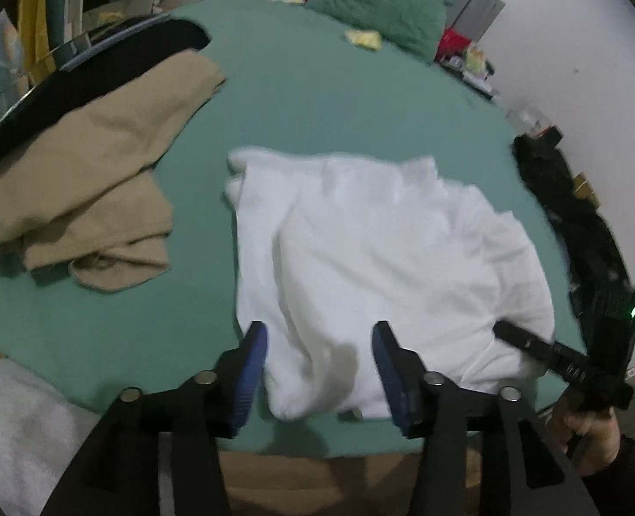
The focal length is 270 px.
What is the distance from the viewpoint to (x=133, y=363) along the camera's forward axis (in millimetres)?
128

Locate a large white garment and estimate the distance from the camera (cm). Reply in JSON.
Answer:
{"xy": [378, 250], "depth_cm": 19.9}

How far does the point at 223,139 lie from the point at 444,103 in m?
0.625

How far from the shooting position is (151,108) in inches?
6.92

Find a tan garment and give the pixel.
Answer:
(88, 181)

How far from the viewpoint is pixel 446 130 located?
1.524ft

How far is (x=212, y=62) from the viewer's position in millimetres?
241

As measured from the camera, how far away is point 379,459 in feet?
0.488

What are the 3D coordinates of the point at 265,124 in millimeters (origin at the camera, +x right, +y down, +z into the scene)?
(-57, -147, 266)

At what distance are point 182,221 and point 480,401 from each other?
20.8 cm

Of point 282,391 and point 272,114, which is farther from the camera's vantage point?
point 272,114

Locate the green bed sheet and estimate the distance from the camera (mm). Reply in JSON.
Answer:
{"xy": [322, 99], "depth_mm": 337}

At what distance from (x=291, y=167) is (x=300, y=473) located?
0.239 metres

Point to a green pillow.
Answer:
(378, 16)

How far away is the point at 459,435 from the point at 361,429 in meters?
0.135

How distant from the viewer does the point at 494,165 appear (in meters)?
0.495

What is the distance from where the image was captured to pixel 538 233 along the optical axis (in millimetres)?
434

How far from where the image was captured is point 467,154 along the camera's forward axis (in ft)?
1.461

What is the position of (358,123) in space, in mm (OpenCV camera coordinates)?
(57, -187, 336)

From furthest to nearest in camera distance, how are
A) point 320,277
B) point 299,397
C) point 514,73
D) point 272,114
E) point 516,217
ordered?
point 514,73 → point 516,217 → point 272,114 → point 320,277 → point 299,397
